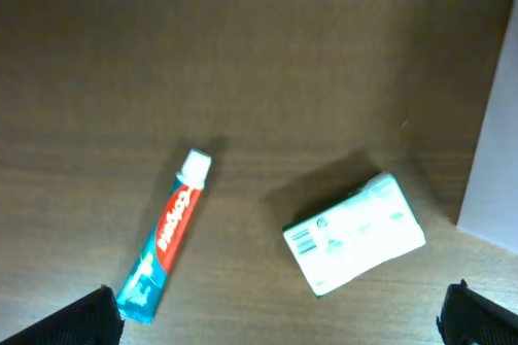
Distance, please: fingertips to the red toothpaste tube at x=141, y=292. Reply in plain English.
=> The distance separating the red toothpaste tube at x=141, y=292 from the fingertips is 196 mm.
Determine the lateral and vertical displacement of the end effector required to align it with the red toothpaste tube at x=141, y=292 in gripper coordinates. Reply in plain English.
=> The alignment correction needed for the red toothpaste tube at x=141, y=292 in the end effector's frame is 107 mm left and 112 mm down.
